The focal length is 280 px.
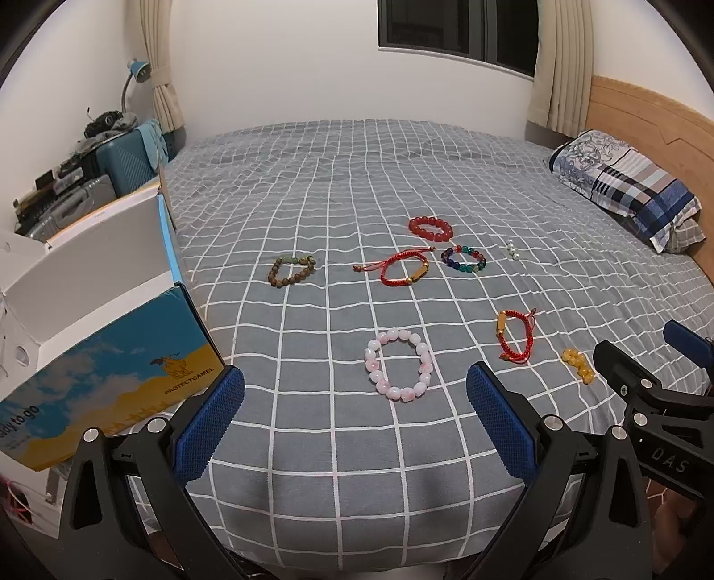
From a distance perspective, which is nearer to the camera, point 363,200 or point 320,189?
point 363,200

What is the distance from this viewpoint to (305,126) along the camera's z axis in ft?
3.308

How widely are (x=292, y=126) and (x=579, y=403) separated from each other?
127.7 centimetres

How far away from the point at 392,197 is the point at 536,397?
0.472 metres

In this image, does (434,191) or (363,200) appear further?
(434,191)

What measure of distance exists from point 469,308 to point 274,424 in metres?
0.239

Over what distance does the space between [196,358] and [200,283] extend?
0.161 metres

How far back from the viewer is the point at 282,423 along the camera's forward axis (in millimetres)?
197

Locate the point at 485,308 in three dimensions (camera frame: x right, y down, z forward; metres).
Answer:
(0.155, 0.018, 0.300)

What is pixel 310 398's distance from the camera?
0.217m

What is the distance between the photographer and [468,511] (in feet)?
0.453

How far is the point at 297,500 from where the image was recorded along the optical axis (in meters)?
0.152

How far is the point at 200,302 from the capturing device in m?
0.299

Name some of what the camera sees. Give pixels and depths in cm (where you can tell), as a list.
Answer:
- pink bracelet (398, 365)
- bed (357, 482): 16.3 cm

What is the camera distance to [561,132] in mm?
875

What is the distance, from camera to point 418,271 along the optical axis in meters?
0.338

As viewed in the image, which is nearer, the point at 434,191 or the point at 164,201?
the point at 164,201

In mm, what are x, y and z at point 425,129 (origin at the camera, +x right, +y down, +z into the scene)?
(288, -680, 963)
